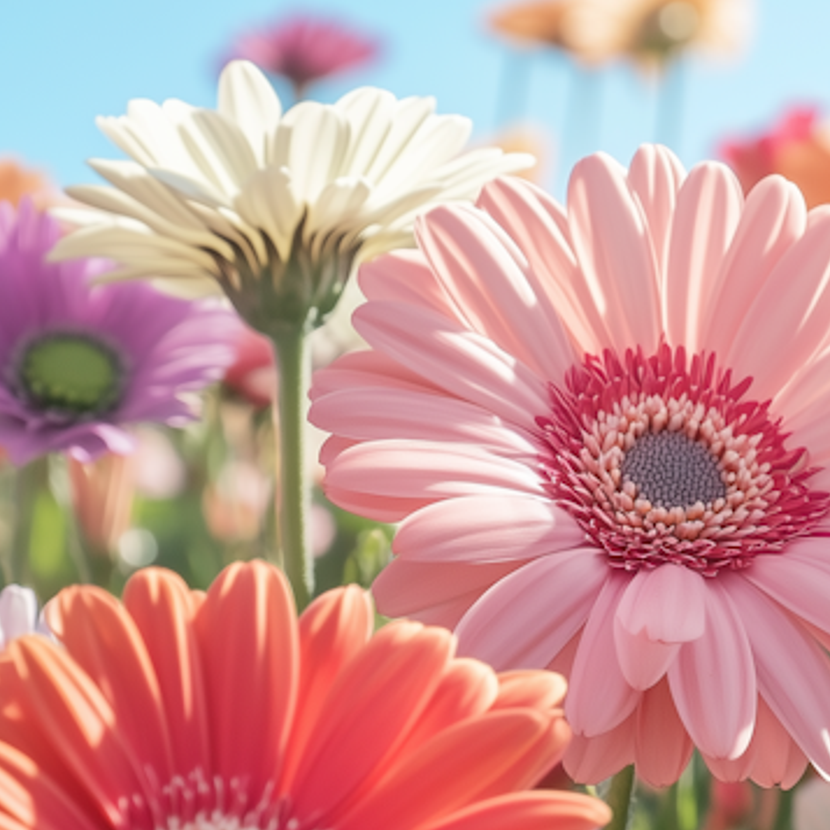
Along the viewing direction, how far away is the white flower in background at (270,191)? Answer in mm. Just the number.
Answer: 418
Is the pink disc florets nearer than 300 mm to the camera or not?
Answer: no
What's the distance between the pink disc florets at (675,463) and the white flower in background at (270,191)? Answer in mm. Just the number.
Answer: 83
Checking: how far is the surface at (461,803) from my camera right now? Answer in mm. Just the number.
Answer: 317
